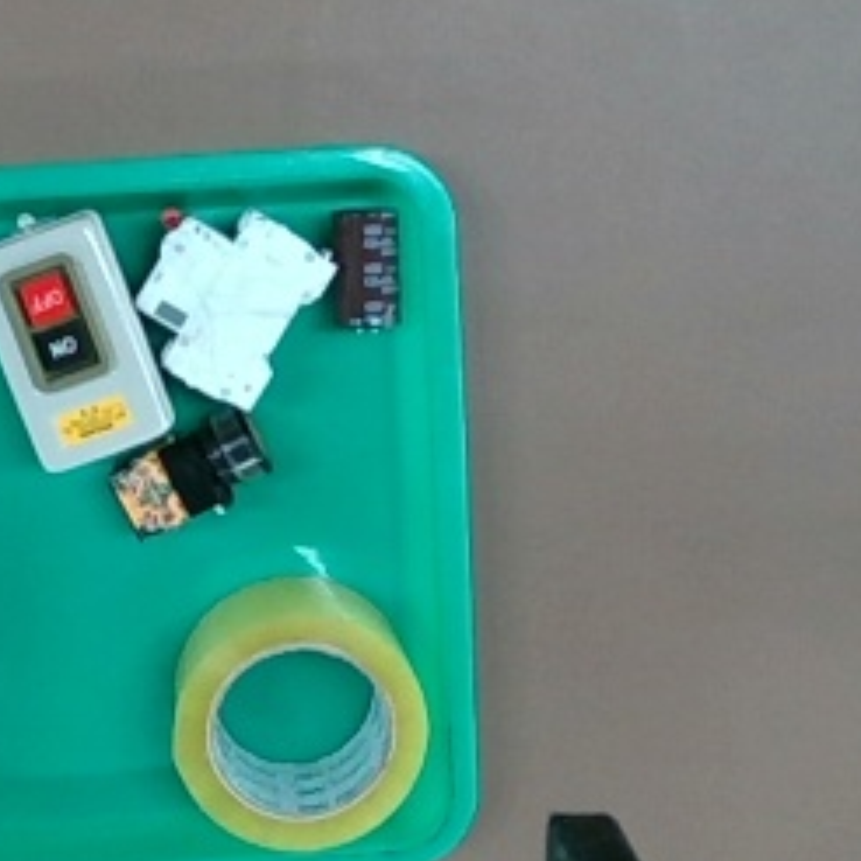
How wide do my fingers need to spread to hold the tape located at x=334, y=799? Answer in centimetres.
10.9 cm.
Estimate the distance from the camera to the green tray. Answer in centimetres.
62.4 cm.
